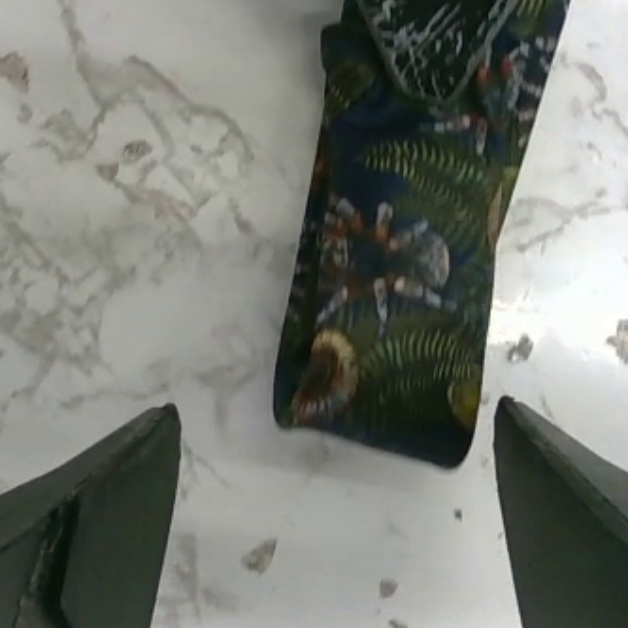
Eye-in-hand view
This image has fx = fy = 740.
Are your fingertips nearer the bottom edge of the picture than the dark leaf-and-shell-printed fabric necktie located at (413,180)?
Yes.
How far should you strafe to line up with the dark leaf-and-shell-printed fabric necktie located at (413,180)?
1.5 cm right.
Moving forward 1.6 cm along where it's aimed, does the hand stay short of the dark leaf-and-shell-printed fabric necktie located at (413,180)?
yes
